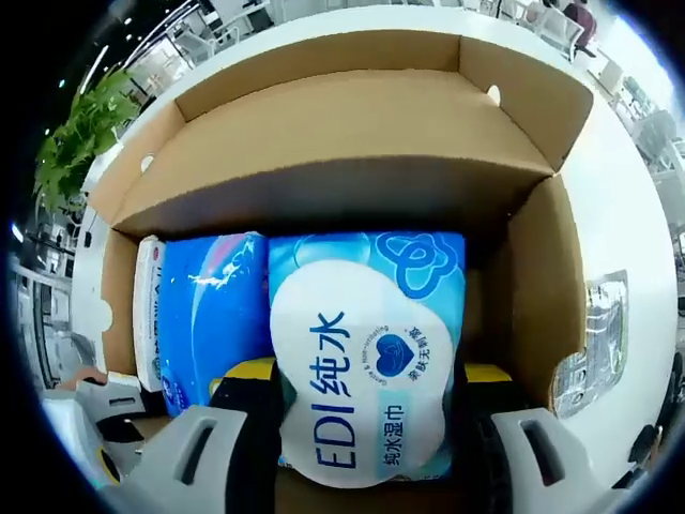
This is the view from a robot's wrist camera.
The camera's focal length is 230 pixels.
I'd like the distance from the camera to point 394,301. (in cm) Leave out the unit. 8.0
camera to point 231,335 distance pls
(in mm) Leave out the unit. 87
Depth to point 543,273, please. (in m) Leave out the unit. 0.065
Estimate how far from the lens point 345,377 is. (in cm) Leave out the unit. 7.5
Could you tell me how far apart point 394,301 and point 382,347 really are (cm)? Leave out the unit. 1.7
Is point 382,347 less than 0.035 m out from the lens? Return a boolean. false
